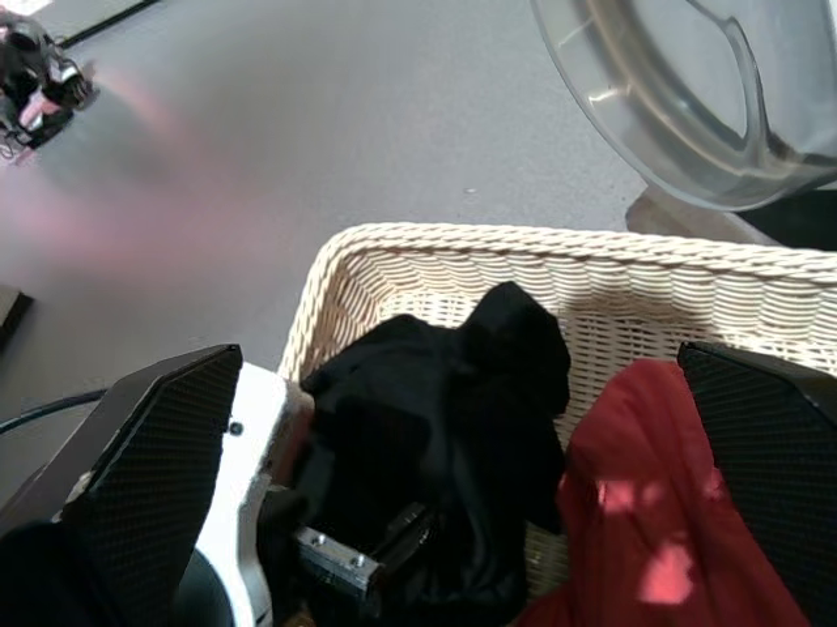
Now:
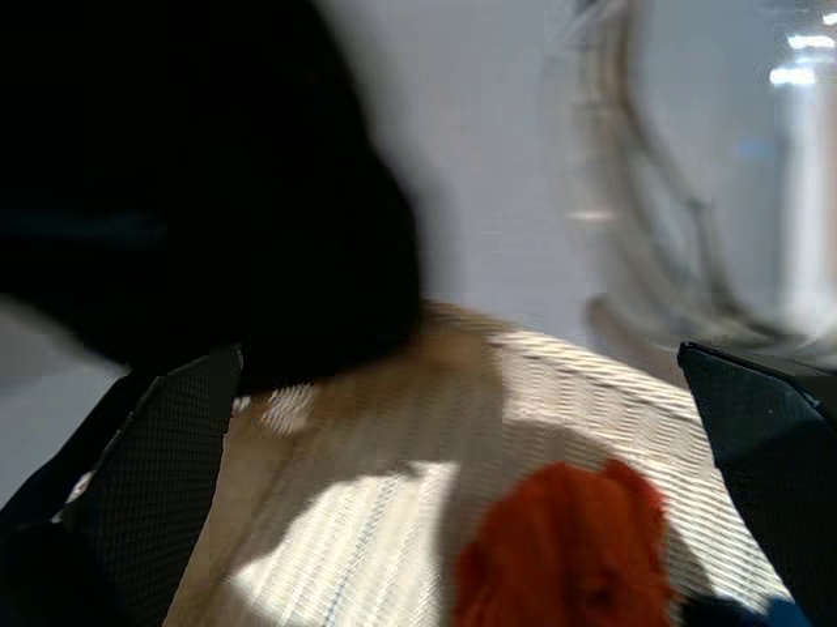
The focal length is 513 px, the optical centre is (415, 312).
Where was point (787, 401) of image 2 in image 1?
on the gripper
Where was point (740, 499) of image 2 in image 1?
on the gripper
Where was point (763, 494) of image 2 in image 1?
on the gripper
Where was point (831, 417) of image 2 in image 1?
on the gripper
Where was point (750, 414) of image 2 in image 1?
on the gripper
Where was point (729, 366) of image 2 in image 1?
on the gripper
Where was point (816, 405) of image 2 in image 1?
on the gripper
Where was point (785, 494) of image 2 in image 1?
on the gripper
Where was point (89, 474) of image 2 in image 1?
on the gripper
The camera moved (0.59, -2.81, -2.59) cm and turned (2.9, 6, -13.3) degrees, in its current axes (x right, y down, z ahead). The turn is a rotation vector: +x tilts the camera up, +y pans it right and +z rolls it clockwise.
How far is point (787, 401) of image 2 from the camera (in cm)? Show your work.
In image 1: it moves with the camera, so can't triangulate
Depth ≈ 7.4 cm
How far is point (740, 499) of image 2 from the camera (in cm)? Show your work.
In image 1: it moves with the camera, so can't triangulate
Depth ≈ 8.7 cm
